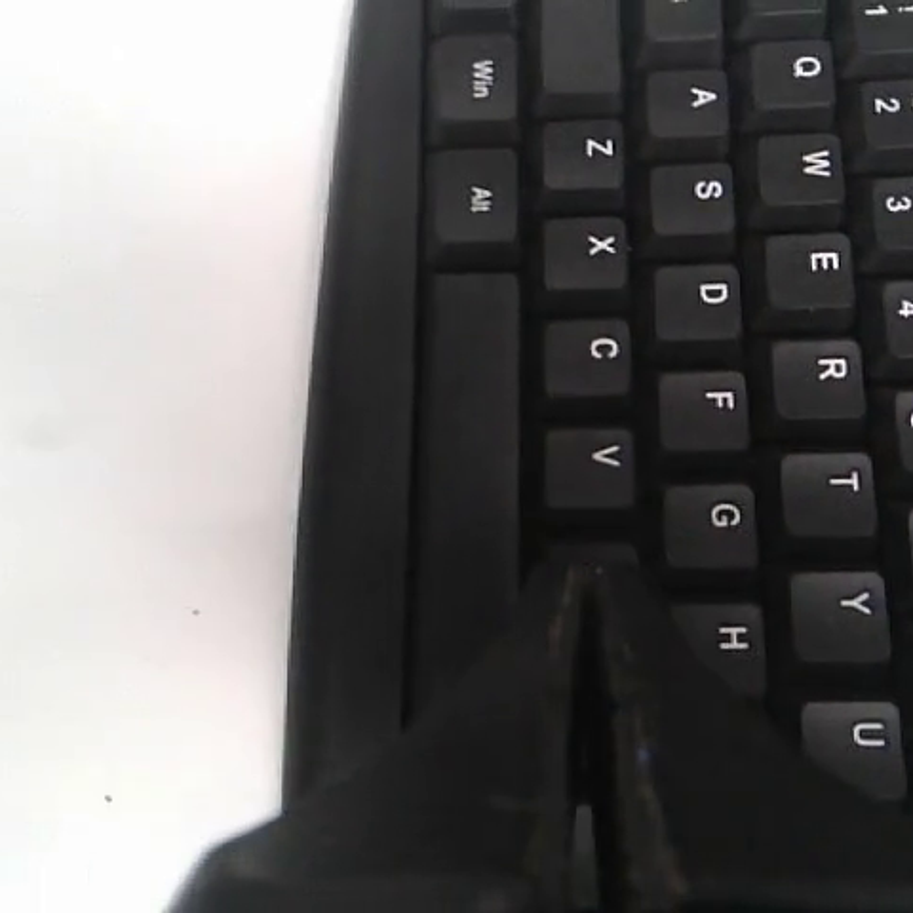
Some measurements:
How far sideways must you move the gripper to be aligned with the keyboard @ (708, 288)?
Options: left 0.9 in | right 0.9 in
right 0.9 in
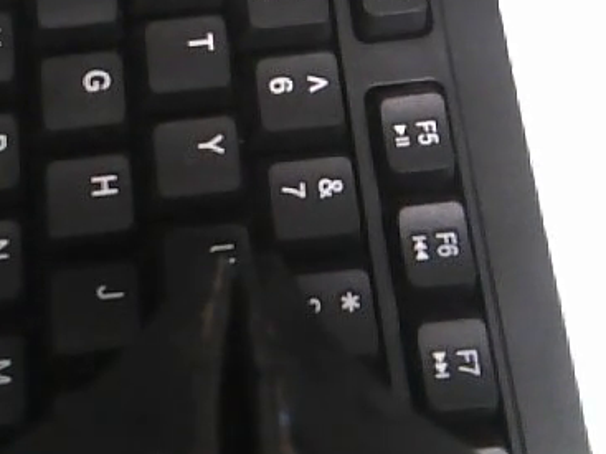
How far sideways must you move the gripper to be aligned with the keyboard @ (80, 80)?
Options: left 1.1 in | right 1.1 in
left 1.1 in
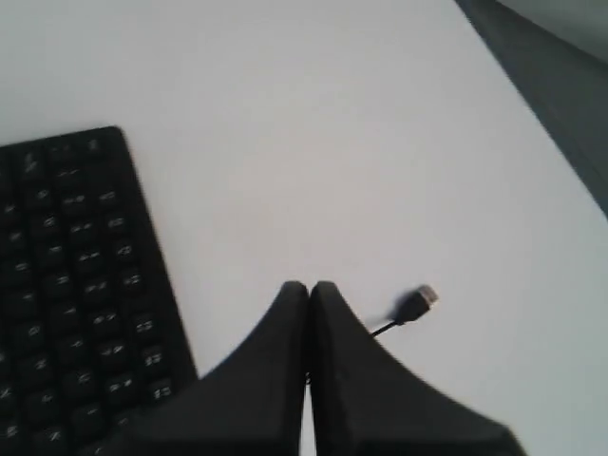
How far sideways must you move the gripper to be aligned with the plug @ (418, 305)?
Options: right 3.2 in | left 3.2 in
right 3.2 in
